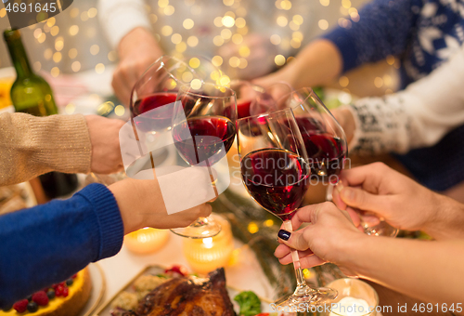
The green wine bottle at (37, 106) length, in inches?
11.3
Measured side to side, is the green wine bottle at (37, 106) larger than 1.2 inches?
yes
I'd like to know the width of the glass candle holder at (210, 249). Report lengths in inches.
2.8
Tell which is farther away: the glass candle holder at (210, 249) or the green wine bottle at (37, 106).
green wine bottle
